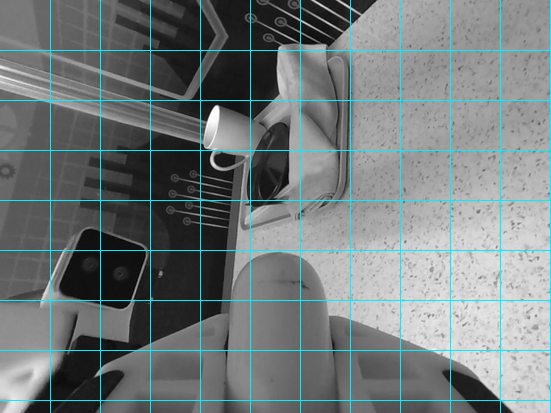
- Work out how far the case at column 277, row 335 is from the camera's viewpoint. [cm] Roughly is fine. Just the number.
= 6
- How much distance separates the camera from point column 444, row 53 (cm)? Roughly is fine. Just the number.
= 32
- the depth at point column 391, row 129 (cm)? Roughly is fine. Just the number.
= 37
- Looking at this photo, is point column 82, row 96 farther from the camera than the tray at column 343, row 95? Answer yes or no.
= yes
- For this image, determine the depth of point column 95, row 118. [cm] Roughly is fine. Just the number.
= 69
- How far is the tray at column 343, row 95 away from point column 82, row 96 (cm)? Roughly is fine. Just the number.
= 53
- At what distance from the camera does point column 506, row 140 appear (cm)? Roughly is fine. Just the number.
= 26
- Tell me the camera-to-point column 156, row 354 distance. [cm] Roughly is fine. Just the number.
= 7
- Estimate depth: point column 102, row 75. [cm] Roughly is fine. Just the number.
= 63
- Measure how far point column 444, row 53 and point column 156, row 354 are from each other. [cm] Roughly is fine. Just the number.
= 37
